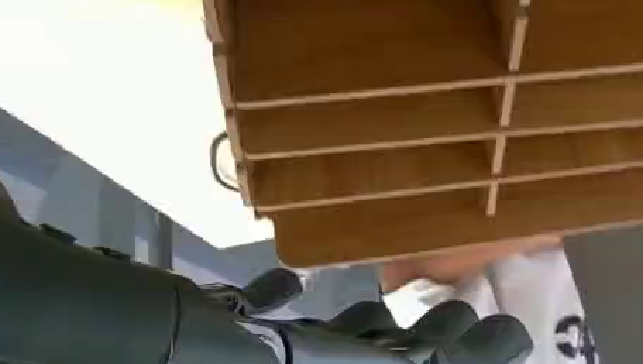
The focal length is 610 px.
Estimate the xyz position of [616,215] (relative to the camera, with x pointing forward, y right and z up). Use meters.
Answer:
(0.271, 0.136, -0.015)

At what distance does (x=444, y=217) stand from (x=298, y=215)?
66mm

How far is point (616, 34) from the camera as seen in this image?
0.741 ft

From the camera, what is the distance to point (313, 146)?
230 millimetres

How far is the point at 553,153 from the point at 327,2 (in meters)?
0.114

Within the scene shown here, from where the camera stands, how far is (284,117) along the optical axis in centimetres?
23.3

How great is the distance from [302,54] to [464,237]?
11.2cm

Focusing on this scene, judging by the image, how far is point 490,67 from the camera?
21.7 centimetres

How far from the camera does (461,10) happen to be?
0.764 ft

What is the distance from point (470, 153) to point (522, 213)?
0.044 m

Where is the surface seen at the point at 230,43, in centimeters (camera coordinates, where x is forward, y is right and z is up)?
(20.9, -3.1, 4.7)

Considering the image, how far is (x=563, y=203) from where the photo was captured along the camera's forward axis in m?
0.274

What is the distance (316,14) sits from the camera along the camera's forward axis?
233 mm

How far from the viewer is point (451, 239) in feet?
0.890

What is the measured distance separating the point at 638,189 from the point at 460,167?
94 mm

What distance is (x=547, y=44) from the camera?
8.83 inches

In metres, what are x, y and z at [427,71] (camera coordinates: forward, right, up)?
(0.217, 0.039, 0.040)
